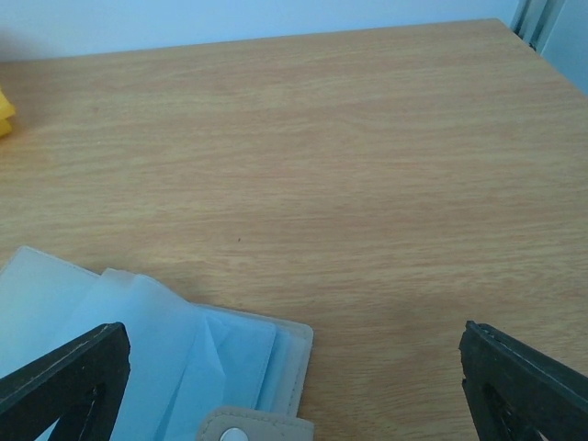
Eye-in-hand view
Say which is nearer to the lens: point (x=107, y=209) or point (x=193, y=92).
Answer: Point (x=107, y=209)
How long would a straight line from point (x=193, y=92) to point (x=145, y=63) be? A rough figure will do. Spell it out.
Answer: Four inches
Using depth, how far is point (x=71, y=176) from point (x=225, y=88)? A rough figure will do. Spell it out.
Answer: Six inches
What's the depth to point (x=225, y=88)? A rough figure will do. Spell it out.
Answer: Thirteen inches
